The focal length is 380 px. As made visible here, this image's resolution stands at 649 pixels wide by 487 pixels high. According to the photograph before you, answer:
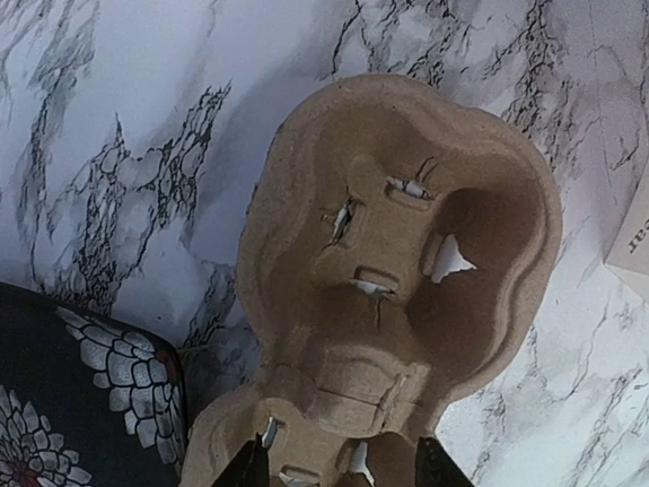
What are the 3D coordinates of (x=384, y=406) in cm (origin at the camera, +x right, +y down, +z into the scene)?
(2.1, 5.6, 12.3)

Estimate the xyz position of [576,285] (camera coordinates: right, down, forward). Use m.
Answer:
(0.126, 0.020, 0.161)

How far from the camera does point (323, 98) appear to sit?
0.375ft

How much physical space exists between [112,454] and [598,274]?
27.9 cm

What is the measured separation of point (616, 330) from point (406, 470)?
0.453 feet

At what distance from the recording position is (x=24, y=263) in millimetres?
167

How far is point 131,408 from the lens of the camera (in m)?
0.161

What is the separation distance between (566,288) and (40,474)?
335 millimetres

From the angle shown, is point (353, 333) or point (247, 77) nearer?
point (353, 333)

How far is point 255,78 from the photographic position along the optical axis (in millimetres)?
156

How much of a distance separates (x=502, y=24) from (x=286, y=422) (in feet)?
0.721

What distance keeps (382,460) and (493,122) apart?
0.477 feet

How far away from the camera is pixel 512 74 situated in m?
0.153

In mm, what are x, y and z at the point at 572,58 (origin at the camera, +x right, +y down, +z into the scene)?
(125, -96, 150)

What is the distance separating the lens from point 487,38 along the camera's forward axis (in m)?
0.152

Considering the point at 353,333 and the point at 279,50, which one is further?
the point at 279,50

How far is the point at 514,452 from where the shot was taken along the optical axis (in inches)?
6.71

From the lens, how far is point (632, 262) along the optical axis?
0.455ft

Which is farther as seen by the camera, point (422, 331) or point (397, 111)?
point (422, 331)

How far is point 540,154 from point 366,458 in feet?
0.503

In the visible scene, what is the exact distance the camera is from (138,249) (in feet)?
0.540
